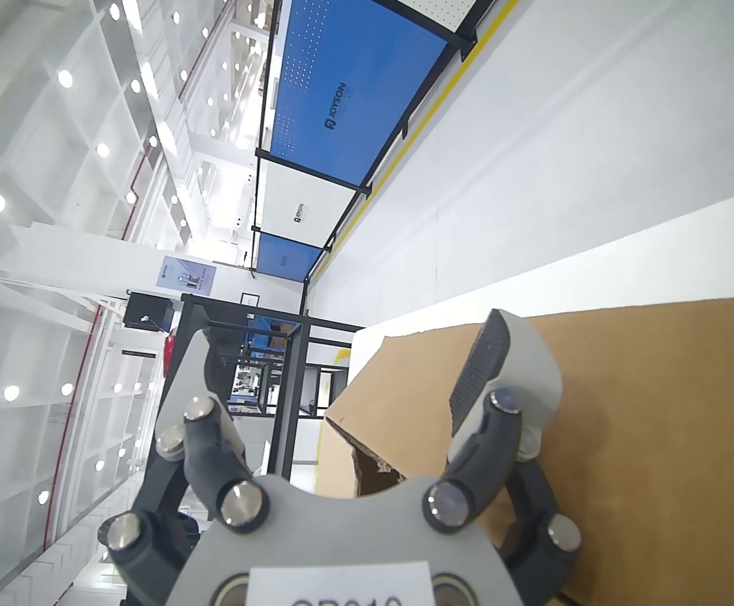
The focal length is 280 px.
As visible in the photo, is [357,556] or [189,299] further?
[189,299]

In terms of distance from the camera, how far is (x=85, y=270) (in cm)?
297.2

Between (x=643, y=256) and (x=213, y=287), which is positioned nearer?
(x=643, y=256)

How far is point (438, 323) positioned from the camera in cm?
43.2

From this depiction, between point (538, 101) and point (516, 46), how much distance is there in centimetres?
48.7

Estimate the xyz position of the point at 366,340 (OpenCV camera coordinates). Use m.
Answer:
(0.018, 0.097, 0.714)

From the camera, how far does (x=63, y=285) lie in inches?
114.05

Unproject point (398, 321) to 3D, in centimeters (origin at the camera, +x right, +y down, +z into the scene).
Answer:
(7.8, 3.9, 56.2)

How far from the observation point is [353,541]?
2.19 inches

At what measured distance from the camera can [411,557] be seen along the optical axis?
2.10 inches

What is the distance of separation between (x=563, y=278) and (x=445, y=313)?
0.183 meters

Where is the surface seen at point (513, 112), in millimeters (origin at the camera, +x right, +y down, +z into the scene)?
(733, -909, 1248)

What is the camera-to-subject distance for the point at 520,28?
4.216 feet

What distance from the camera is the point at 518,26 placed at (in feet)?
4.269

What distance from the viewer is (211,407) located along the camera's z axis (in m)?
0.077

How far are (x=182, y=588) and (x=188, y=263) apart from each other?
377.1 cm

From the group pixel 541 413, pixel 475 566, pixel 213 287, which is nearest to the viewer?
pixel 475 566

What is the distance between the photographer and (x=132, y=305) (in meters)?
3.039

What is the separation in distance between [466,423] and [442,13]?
2.234m

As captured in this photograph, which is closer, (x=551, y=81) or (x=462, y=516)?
(x=462, y=516)

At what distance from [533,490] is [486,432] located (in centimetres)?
2.3

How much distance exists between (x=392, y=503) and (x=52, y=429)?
6215mm

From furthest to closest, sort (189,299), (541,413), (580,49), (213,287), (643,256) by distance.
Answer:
(213,287) > (580,49) > (189,299) > (643,256) > (541,413)
